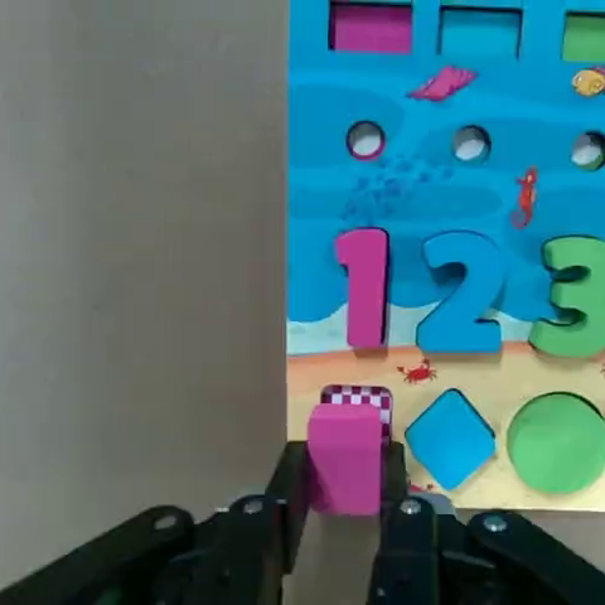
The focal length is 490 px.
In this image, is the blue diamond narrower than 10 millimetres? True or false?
False

